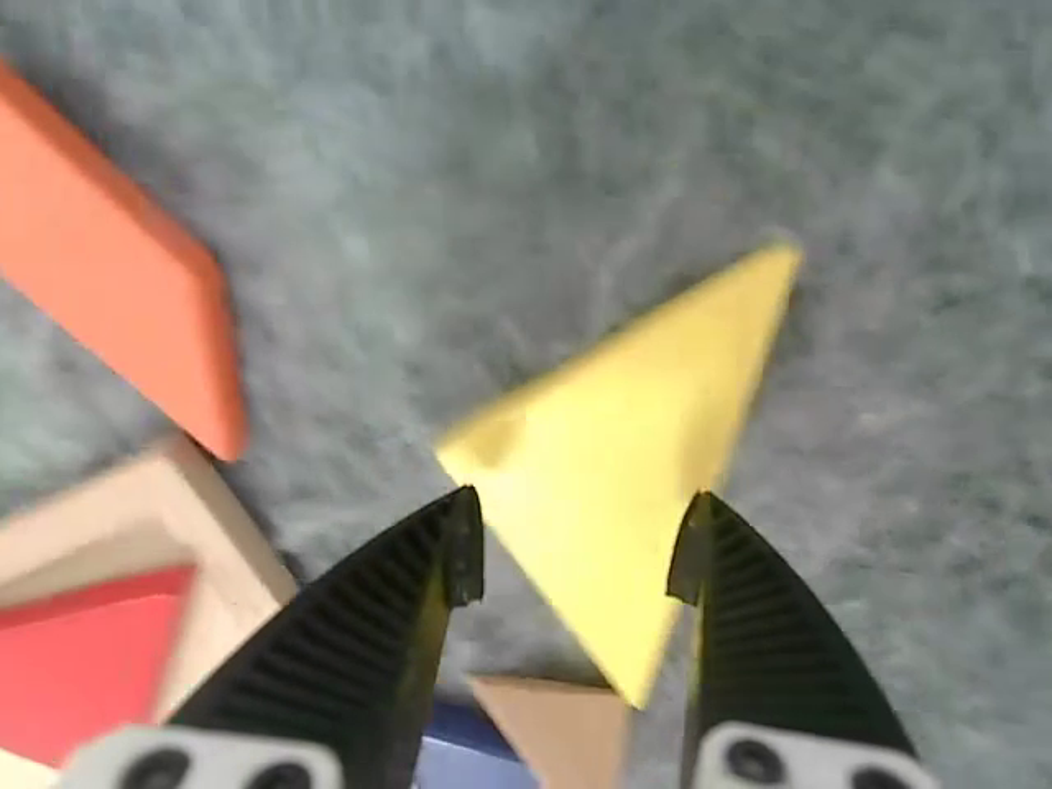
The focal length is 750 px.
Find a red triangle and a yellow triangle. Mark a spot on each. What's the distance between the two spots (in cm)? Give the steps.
Red triangle: pixel (86, 650), depth ≈ 15.6 cm
Yellow triangle: pixel (585, 464), depth ≈ 13.7 cm
Difference in the image plane ≈ 11.0 cm
Depth difference = 15.6 - 13.7 = 1.9 cm
Straight-line distance = √(difference in the image plane² + depth difference²) = √(11.0² + 1.9²) = 11.2 cm
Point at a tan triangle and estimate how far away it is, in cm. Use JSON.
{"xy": [567, 730], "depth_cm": 16.4}
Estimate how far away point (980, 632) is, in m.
0.153
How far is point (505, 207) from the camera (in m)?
0.124
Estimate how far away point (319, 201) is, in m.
0.126
